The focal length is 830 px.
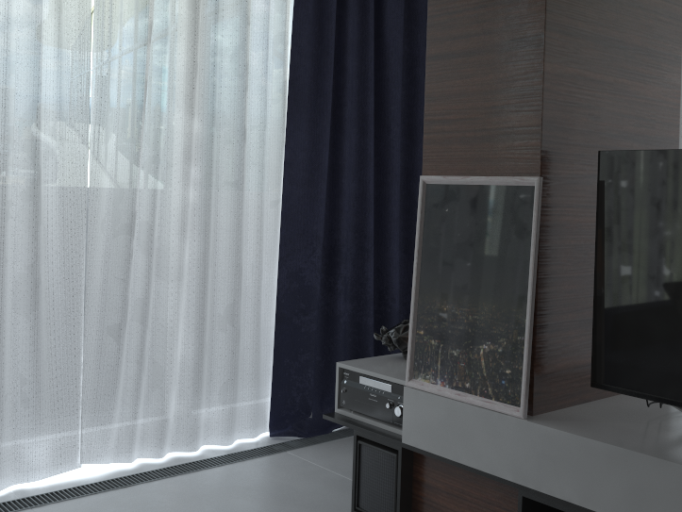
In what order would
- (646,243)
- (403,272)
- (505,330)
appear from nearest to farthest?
1. (646,243)
2. (505,330)
3. (403,272)

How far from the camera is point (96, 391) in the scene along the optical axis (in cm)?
342

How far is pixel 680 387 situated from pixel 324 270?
214cm

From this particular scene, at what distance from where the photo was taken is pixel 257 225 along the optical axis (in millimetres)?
3803

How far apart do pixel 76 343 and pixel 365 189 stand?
154 cm

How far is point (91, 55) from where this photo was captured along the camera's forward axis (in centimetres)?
348

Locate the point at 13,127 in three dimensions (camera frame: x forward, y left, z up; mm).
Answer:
(3137, 1207, 477)

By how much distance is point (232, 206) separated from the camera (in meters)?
3.69

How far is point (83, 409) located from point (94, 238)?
670 mm

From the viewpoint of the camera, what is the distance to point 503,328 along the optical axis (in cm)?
249

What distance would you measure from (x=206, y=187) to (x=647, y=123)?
72.6 inches

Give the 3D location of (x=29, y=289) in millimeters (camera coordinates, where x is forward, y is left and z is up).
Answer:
(3179, 1146, -121)

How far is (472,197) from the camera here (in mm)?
2600

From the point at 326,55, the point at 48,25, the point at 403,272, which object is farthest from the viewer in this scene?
the point at 403,272

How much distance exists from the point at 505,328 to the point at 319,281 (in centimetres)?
162

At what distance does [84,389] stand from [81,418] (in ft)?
0.36

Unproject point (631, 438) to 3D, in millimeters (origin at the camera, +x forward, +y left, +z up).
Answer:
(2241, -783, -492)

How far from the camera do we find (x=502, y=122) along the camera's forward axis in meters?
2.51

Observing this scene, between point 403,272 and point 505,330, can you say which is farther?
point 403,272

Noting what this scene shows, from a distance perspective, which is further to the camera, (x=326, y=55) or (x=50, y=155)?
(x=326, y=55)

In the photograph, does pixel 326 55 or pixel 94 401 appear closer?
pixel 94 401

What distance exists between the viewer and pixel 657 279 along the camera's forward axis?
2.28 metres

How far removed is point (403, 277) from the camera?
443 centimetres
